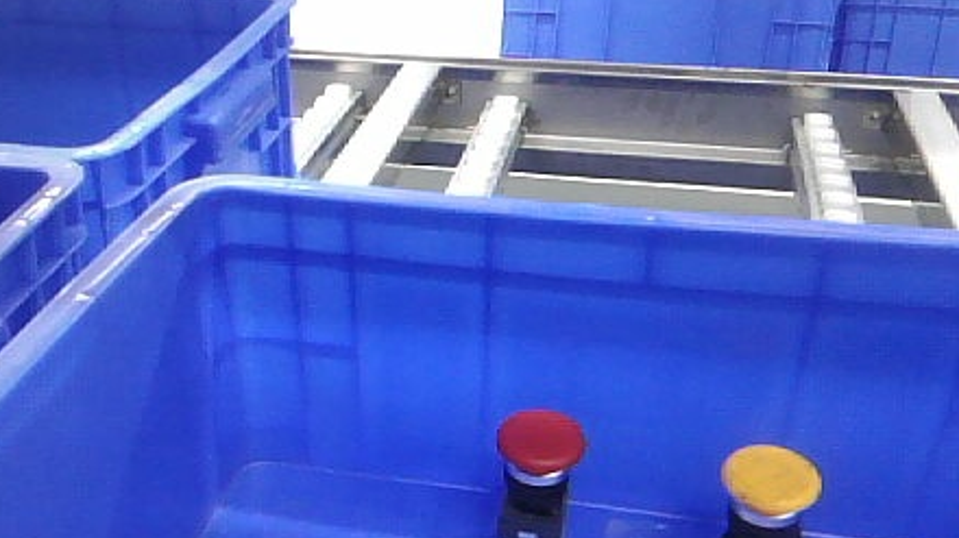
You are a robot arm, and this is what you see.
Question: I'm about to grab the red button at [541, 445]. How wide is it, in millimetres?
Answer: Around 37 mm across.

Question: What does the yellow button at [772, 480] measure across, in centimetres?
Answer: 3.8 cm or so.

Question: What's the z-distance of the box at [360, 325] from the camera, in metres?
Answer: 0.493 m or so.

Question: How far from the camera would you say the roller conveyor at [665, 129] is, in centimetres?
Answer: 114.0 cm.

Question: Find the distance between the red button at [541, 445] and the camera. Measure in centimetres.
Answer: Close to 44.5 cm.

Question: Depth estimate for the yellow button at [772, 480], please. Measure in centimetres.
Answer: Around 42.4 cm.

